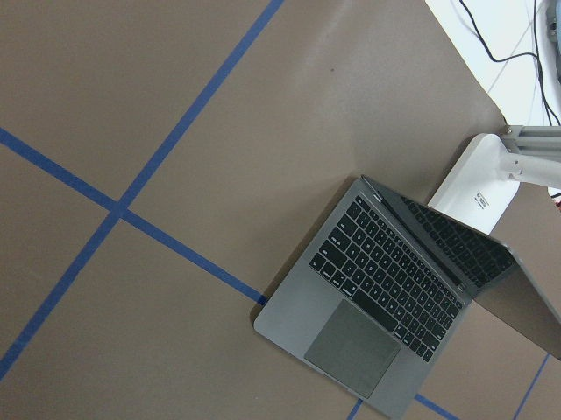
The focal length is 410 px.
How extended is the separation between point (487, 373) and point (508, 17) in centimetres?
62.0

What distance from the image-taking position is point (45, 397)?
0.362 m

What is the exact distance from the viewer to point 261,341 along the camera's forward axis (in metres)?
0.458

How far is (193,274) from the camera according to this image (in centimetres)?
40.8

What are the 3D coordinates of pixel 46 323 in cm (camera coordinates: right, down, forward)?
(-20.3, 9.7, 35.3)

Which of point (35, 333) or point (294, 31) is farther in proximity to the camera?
point (294, 31)

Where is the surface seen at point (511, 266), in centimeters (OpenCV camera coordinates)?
(18.0, 4.3, 31.6)

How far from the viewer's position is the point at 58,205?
341mm

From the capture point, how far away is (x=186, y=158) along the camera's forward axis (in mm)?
385

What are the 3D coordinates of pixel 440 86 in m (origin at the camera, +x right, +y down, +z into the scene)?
(0.204, -0.161, 0.519)

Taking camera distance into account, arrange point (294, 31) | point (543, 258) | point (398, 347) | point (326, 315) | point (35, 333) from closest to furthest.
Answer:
point (35, 333)
point (294, 31)
point (326, 315)
point (398, 347)
point (543, 258)

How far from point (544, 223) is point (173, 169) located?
0.622 metres

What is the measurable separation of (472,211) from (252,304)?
335mm

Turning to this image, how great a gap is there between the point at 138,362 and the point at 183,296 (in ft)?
0.249

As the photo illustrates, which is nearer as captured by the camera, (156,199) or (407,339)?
(156,199)

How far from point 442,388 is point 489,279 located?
0.296 meters

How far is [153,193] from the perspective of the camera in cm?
37.6

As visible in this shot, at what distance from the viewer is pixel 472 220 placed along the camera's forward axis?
571mm

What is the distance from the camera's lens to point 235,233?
42.2cm

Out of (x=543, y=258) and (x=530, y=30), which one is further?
(x=530, y=30)

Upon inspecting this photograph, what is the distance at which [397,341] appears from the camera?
1.814 feet

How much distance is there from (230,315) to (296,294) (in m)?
0.078

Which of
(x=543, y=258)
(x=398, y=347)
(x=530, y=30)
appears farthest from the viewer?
(x=530, y=30)
